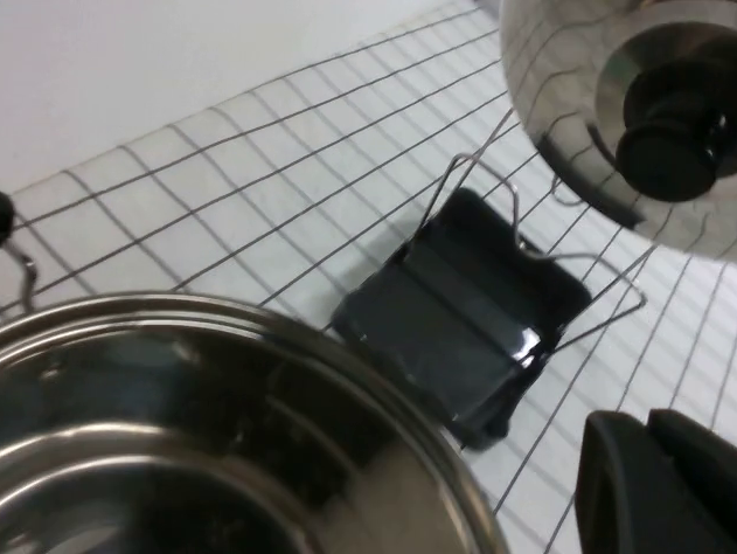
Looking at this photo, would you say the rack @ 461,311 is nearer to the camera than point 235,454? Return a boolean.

false

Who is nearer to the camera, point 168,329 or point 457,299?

point 168,329

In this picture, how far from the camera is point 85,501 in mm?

332

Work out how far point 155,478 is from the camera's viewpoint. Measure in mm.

340

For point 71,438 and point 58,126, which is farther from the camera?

point 58,126

